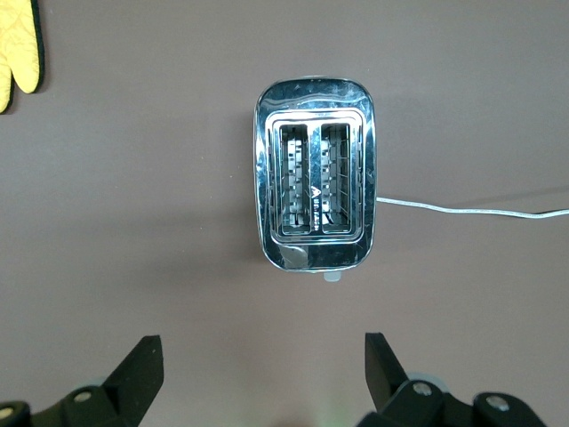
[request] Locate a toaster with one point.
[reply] column 315, row 187
